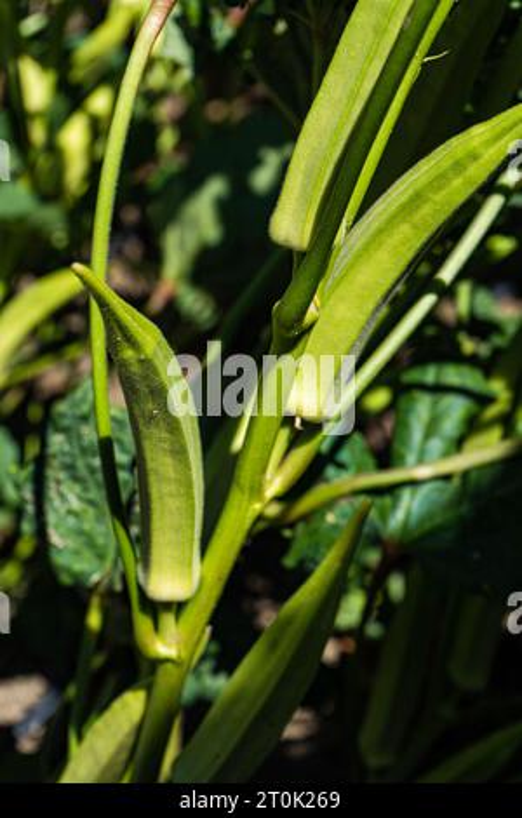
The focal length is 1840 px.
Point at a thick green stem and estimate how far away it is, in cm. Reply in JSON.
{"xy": [192, 636], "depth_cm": 68.4}
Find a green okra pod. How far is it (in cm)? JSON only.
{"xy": [157, 446], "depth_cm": 64.3}
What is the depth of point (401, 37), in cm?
57.5
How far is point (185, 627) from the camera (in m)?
0.684
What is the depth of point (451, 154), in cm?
61.3
